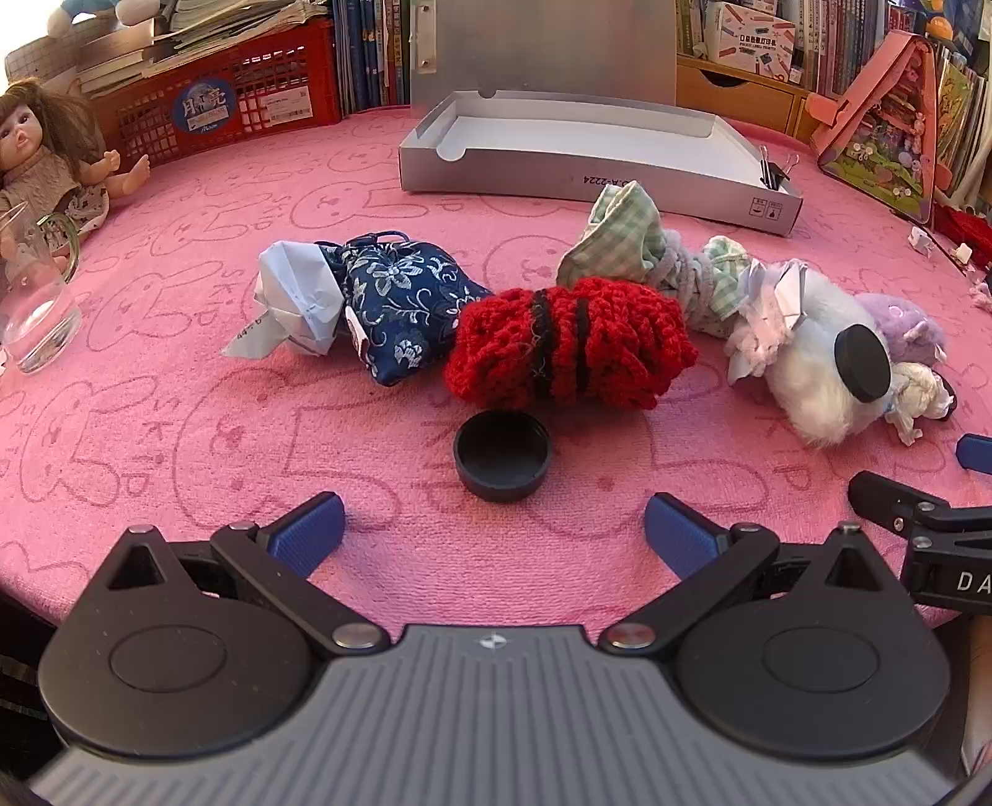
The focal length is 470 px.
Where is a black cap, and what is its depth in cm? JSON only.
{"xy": [503, 457], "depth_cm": 16.0}
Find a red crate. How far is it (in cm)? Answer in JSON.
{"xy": [217, 103], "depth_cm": 43.5}
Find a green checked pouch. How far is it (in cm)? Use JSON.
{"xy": [620, 239], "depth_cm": 17.1}
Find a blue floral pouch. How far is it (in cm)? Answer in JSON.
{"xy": [403, 298], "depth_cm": 17.8}
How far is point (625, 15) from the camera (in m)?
0.399
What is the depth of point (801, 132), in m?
0.483
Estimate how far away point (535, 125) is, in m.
0.427
